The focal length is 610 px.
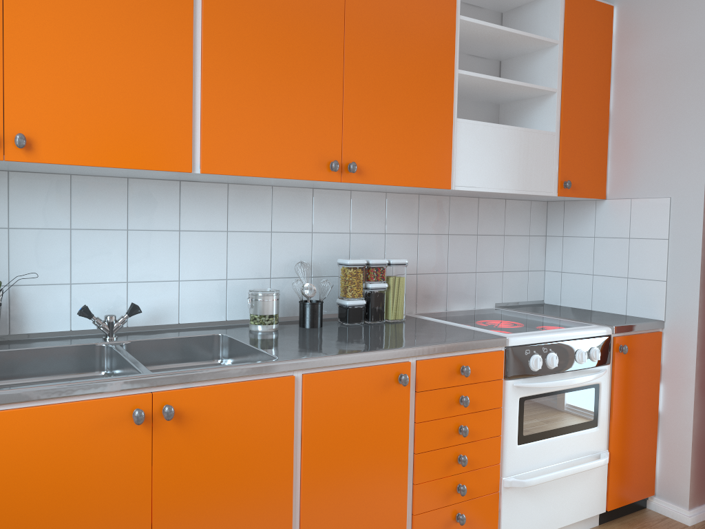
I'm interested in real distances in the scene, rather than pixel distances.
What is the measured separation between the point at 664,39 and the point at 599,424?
1.71 meters

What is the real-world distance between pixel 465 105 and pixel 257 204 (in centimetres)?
120

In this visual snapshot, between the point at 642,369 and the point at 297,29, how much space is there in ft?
6.64

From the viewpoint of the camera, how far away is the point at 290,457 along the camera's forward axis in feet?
5.87

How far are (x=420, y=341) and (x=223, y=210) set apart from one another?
0.90 m

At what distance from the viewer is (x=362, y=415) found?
1911 mm

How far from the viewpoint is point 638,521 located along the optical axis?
104 inches

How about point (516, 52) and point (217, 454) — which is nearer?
point (217, 454)

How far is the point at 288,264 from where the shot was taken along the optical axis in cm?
250

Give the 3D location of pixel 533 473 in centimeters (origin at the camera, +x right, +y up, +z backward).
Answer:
(76, -82, -233)

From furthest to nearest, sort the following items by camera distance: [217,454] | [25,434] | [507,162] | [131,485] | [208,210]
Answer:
1. [507,162]
2. [208,210]
3. [217,454]
4. [131,485]
5. [25,434]

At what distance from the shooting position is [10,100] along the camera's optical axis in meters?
1.64

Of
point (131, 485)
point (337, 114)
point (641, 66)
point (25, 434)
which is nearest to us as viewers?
point (25, 434)

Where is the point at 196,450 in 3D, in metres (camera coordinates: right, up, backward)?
(-0.37, -0.52, -1.64)

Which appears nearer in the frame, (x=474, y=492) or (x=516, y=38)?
(x=474, y=492)

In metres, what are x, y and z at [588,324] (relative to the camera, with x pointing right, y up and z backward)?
(1.08, -0.28, -2.58)

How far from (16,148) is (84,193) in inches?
17.2

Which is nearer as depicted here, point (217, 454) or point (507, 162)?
point (217, 454)

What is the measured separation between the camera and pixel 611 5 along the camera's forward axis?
2.93 m

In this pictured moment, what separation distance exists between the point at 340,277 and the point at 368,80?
77 cm

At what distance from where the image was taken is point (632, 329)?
8.55 ft

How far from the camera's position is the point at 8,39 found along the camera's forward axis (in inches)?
64.3

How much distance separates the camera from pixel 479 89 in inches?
108
